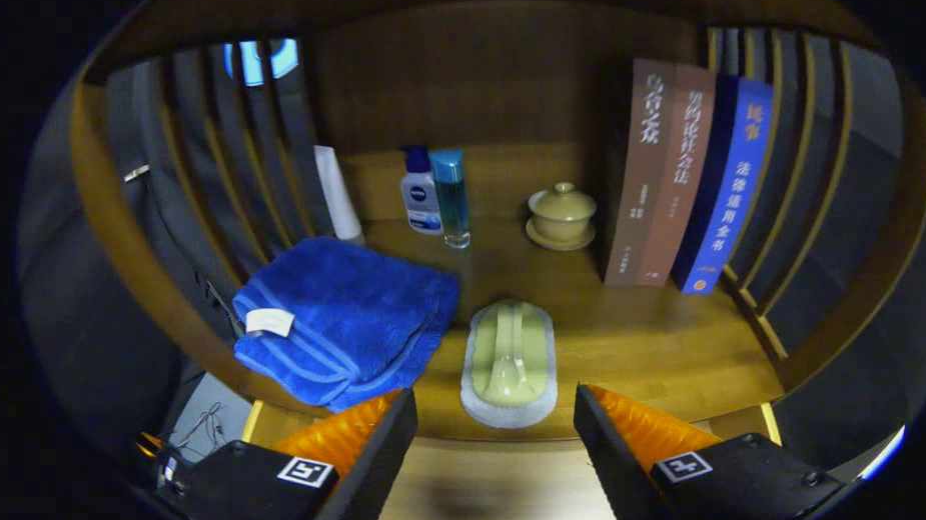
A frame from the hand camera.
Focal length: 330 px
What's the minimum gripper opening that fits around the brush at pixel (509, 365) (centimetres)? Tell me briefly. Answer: For the brush at pixel (509, 365), the width is 7.0 cm.
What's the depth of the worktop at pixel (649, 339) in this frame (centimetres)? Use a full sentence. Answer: The distance from the camera to the worktop at pixel (649, 339) is 27.8 cm.
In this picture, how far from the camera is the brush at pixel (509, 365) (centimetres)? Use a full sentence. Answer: The brush at pixel (509, 365) is at a depth of 21.2 cm.
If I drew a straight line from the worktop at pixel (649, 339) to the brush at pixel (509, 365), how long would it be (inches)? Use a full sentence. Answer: The distance separating the worktop at pixel (649, 339) and the brush at pixel (509, 365) is roughly 5.9 in.
